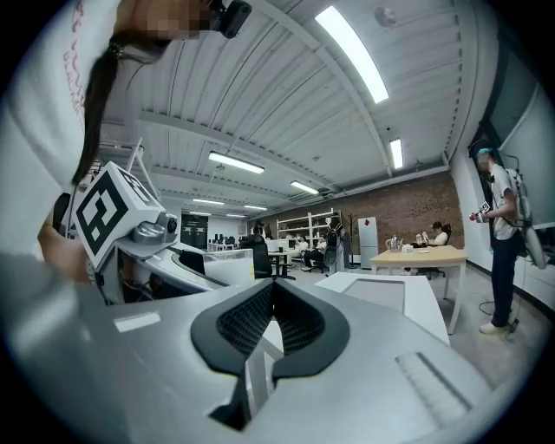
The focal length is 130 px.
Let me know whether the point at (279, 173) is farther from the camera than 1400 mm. Yes.
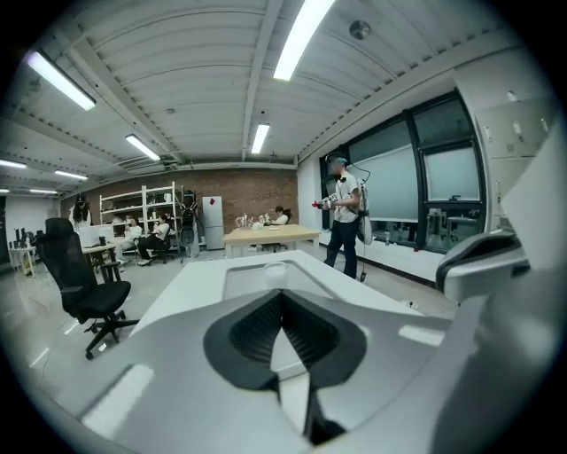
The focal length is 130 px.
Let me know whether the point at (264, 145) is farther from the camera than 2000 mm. Yes.
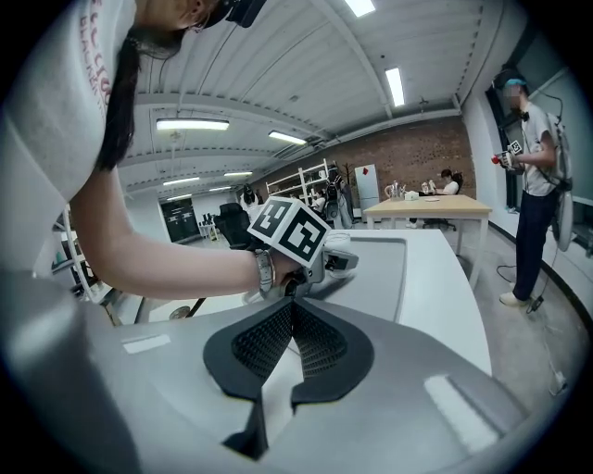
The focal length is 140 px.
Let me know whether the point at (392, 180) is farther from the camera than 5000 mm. No.
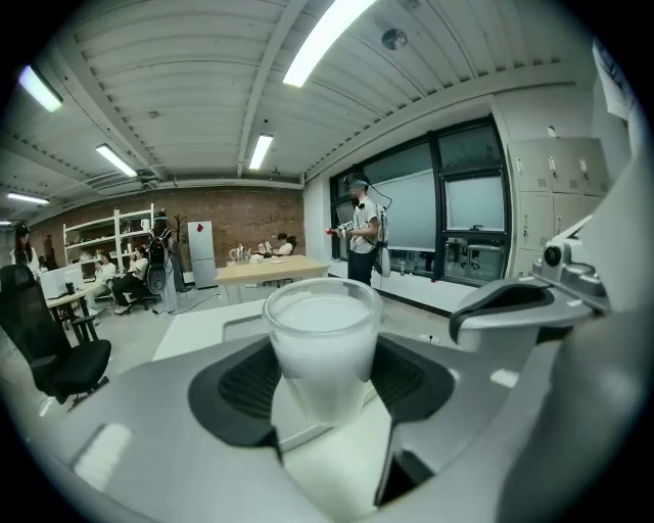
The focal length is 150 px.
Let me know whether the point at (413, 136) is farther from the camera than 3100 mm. No.
